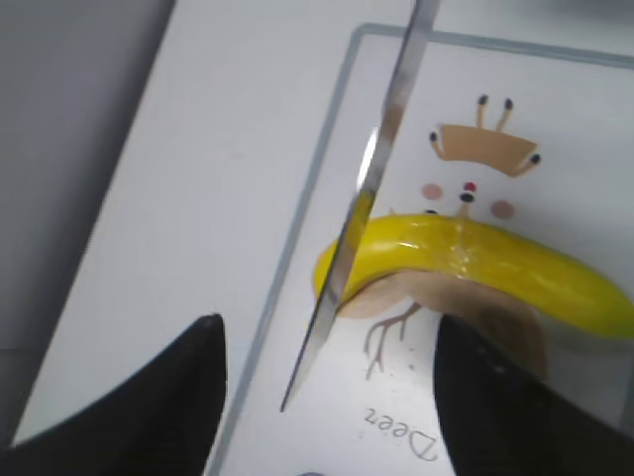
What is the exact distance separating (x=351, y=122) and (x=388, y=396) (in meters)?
0.190

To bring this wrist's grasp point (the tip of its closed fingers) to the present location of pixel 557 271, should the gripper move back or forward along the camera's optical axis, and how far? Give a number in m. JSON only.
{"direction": "forward", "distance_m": 0.159}

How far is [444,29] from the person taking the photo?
350mm

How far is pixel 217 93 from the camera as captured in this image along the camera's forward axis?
40.7 centimetres

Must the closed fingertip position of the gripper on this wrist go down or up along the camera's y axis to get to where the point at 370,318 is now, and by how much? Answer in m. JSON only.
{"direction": "down", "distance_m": 0.031}

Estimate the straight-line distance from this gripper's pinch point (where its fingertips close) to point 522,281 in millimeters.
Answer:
199

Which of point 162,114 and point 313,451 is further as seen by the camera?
point 162,114

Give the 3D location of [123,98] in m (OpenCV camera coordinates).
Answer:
(-0.194, -0.122, 0.480)

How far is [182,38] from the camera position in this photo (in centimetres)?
43.3

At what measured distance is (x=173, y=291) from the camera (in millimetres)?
388

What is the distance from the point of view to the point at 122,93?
1.568 feet

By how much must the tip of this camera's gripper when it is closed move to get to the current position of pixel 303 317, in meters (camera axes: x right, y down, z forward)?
(-0.015, 0.034, 0.223)

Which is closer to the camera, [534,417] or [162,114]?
[534,417]

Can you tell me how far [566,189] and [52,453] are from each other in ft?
0.987

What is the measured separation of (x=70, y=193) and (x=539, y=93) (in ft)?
1.297

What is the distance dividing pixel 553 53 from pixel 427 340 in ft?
0.664

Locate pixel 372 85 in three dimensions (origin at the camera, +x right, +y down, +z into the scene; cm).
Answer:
(3.8, -10.0, 35.5)

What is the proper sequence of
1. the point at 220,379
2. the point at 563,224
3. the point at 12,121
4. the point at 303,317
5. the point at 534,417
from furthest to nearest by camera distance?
the point at 12,121 → the point at 303,317 → the point at 563,224 → the point at 220,379 → the point at 534,417

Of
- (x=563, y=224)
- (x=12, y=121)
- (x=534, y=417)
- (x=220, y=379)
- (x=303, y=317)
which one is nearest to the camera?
(x=534, y=417)

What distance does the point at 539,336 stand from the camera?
0.937 feet

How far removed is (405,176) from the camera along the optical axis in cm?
33.3

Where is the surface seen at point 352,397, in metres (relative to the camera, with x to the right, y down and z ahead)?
(0.020, 0.114, 0.319)

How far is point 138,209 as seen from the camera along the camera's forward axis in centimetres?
41.6

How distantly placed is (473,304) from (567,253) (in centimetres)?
6.2

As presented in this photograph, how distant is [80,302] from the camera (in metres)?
0.420
